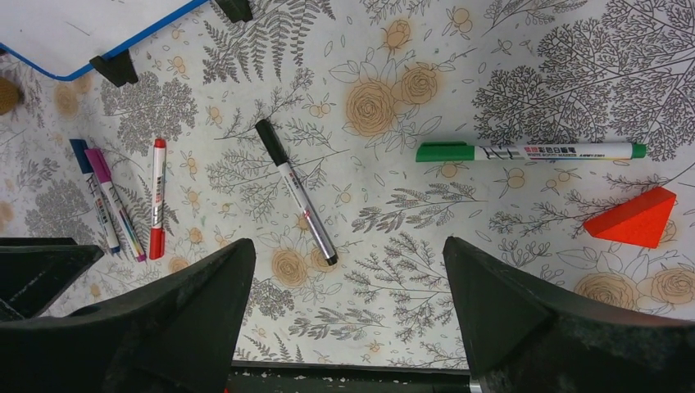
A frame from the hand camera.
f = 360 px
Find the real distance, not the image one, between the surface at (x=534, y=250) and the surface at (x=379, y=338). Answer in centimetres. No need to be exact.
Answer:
16 centimetres
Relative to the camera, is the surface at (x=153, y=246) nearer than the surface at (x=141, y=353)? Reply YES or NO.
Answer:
NO
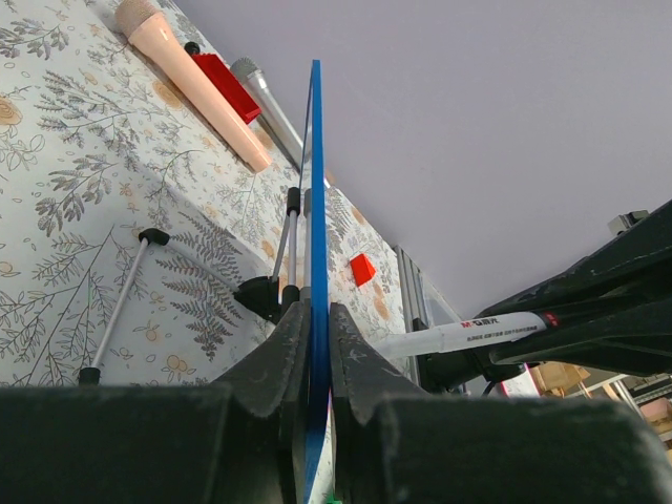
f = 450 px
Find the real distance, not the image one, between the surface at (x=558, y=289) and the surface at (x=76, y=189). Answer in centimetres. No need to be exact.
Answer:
32 centimetres
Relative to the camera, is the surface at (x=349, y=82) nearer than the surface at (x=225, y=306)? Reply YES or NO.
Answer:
NO
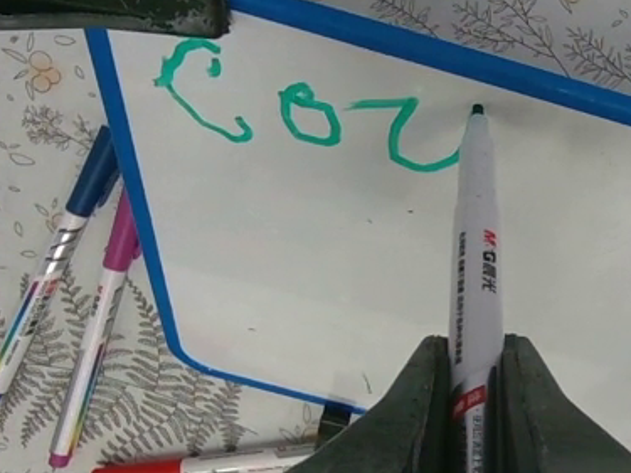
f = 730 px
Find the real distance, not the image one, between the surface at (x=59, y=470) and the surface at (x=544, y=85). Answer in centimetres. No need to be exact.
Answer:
32 centimetres
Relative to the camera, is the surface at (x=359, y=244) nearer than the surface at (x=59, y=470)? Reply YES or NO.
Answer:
YES
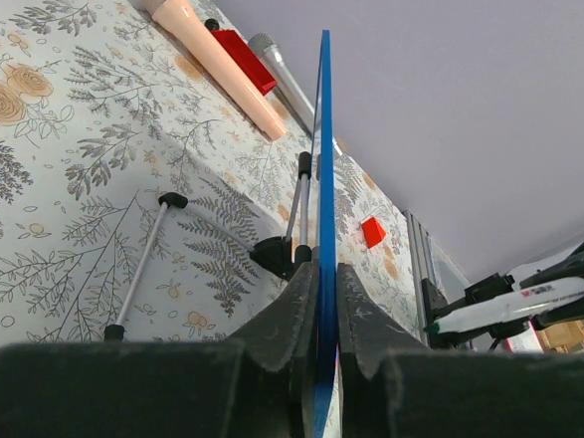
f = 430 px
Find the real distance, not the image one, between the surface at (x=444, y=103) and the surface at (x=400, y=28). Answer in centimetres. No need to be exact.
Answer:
16 centimetres
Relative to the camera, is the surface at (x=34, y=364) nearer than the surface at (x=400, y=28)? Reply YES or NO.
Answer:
YES
